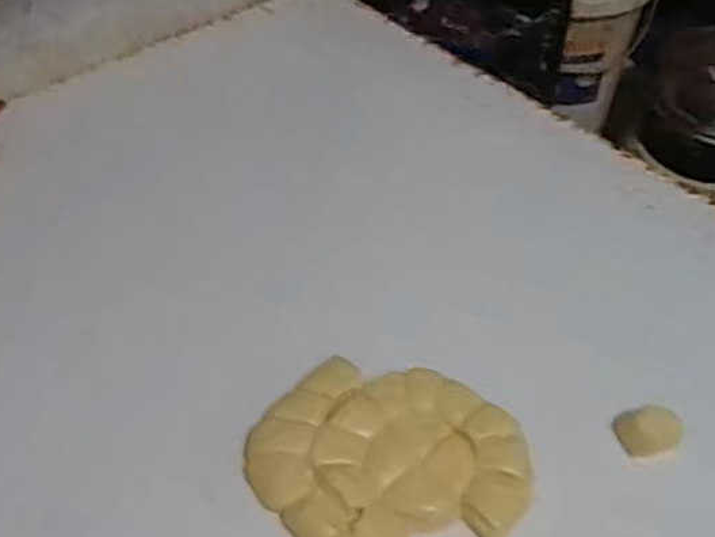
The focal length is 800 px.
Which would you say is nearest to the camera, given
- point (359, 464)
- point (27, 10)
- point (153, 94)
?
point (359, 464)

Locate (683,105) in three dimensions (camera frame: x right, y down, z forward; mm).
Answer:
(643, -323, 1629)

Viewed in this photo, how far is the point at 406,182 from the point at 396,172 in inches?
0.89

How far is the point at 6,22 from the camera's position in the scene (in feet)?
3.435

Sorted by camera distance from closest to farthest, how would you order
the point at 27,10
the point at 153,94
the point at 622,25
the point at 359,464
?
the point at 359,464 → the point at 27,10 → the point at 153,94 → the point at 622,25

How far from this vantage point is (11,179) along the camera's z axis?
3.406ft

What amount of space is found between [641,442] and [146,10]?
0.914 meters

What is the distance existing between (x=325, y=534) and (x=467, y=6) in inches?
45.35

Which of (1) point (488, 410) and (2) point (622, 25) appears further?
(2) point (622, 25)

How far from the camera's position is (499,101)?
113.0 cm

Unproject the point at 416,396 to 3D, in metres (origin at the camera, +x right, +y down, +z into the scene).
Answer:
(0.054, 0.118, 0.742)

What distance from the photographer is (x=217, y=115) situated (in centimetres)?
121.8

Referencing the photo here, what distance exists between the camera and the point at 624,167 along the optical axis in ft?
3.377

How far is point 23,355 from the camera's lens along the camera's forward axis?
105.7 centimetres

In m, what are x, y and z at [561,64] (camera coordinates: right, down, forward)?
(0.378, -0.380, 1.516)

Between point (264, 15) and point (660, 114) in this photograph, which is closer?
point (264, 15)

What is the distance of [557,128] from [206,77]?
0.532 meters

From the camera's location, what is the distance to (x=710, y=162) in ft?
5.333

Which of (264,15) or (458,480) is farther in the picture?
(264,15)

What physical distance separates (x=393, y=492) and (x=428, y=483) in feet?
0.109

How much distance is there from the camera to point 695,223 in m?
0.969

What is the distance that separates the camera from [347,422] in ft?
2.370
